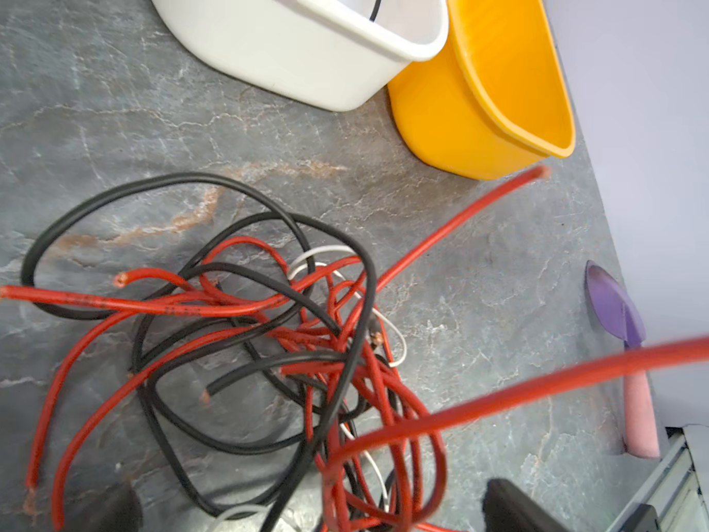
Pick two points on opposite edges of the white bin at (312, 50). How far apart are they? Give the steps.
Actual span ≈ 12.1 cm
Opposite edges: (196, 55), (434, 55)
Span in the image = 434 - 196 = 238 px
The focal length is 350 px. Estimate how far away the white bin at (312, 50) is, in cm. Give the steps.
Distance = focal length × actual span / span in the image = 350 × 12.1 / 238 = 17.8 cm
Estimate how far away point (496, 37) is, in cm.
33.2
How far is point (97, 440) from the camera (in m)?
0.13
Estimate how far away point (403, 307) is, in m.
0.23
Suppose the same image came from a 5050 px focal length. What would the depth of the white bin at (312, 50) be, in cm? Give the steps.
Distance = focal length × actual span / span in the image = 5050 × 12.1 / 238 = 256.7 cm
